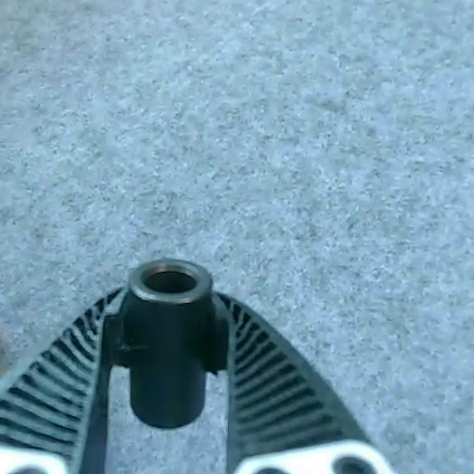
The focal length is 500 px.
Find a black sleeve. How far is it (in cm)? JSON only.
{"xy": [164, 339], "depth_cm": 11.3}
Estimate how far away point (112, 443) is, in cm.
17.4
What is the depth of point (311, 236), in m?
0.217
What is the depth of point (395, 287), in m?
0.200
